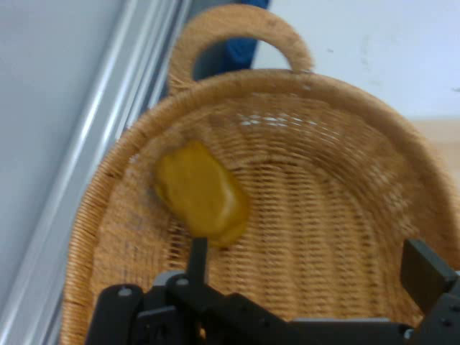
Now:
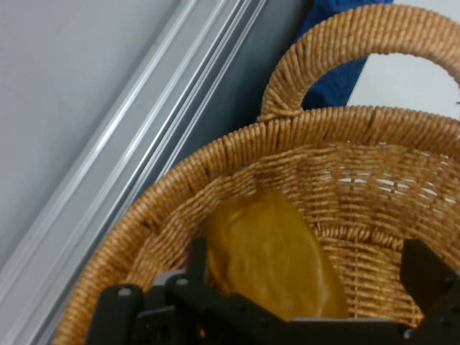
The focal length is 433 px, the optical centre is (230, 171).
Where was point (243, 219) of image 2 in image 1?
[173, 161]
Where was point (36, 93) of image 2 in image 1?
[26, 105]
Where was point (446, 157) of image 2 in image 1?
[294, 94]
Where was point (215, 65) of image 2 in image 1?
[161, 54]
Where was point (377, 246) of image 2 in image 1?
[274, 163]
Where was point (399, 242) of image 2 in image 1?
[287, 157]
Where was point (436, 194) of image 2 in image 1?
[300, 120]
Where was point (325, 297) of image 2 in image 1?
[228, 197]
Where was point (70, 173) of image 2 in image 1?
[66, 160]
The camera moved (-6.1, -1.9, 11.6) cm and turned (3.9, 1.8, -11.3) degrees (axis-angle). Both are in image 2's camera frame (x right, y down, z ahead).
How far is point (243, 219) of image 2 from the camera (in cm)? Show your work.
Match in image 1: (173, 161)
Lens distortion: small
Corrected for the turn = (173, 161) rotated by (-3.9, -1.8, 11.3) degrees = (159, 178)
Disparity in x = 159 - 243 = -84 px
Pixels from centre = 159 - 230 = -71 px
Depth = (focal length × move right - pixels from centre × move ahead) / disparity = (433 × (-6.1) - (-71) × 11.6) / (-84) = (-2641.3 - (-823.6)) / (-84) = -1817.7 / (-84) = 21.6 cm
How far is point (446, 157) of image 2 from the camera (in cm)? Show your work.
Match in image 1: (294, 94)
Lens distortion: small
Corrected for the turn = (294, 94) rotated by (-3.9, -1.8, 11.3) degrees = (291, 137)
Disparity in x = 291 - 446 = -155 px
Pixels from centre = 291 - 230 = 61 px
Depth = (focal length × move right - pixels from centre × move ahead) / disparity = (433 × (-6.1) - 61 × 11.6) / (-155) = (-2641.3 - 707.6) / (-155) = -3348.9 / (-155) = 21.6 cm
